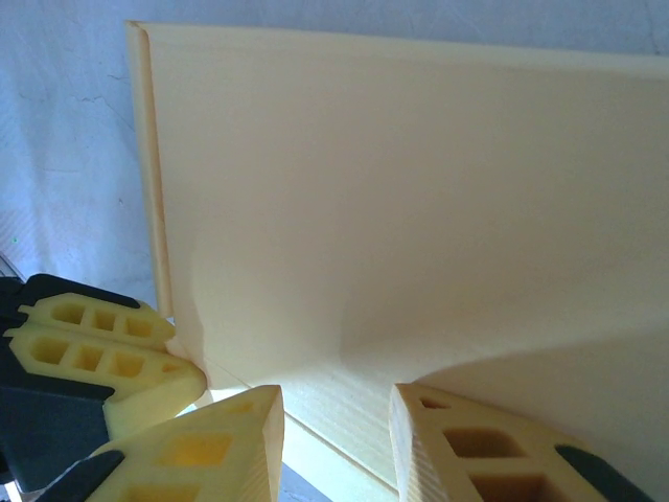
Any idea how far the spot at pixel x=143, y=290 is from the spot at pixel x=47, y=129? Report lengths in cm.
around 15 centimeters
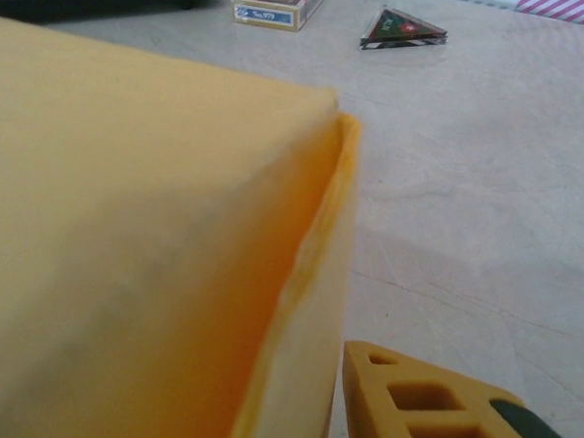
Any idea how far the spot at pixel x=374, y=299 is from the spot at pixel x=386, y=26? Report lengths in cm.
around 24 centimeters
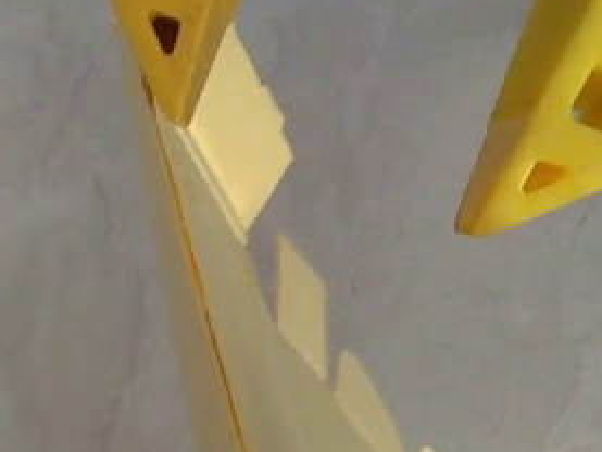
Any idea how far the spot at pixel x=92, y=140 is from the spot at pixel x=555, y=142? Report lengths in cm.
around 58 centimeters
